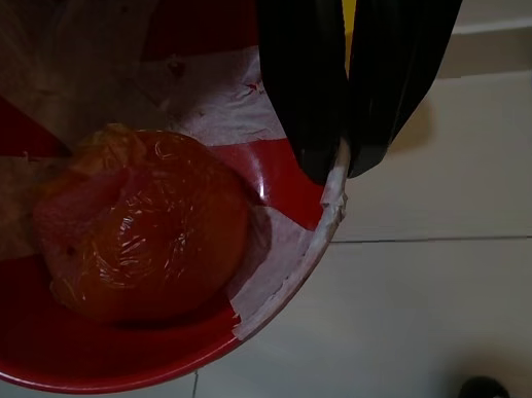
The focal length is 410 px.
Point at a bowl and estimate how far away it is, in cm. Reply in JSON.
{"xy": [102, 319], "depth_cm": 12.6}
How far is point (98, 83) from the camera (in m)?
0.157
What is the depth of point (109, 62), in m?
0.154
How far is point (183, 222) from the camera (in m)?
0.125
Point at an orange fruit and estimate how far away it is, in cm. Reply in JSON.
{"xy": [142, 238], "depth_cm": 12.0}
